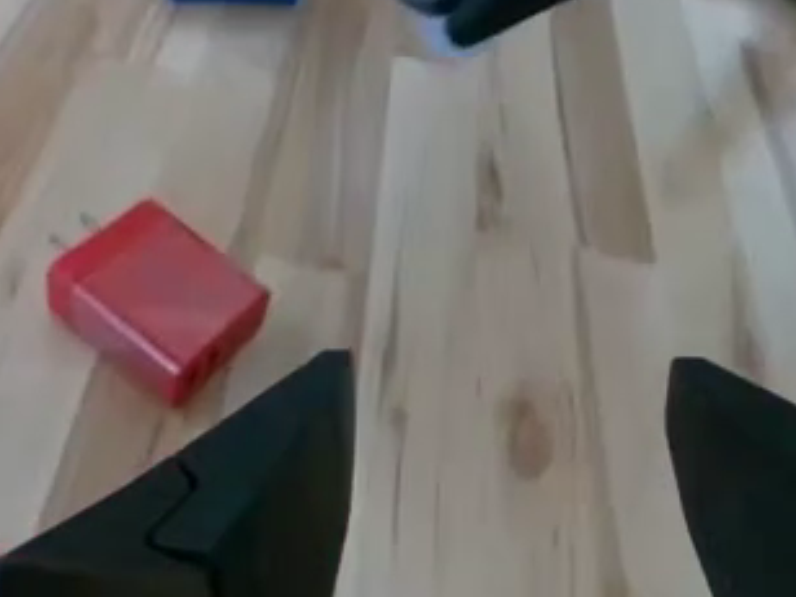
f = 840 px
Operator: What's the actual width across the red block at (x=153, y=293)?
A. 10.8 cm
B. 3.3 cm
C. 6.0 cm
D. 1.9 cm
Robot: C
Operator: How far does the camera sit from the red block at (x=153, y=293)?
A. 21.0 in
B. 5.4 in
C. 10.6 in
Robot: C
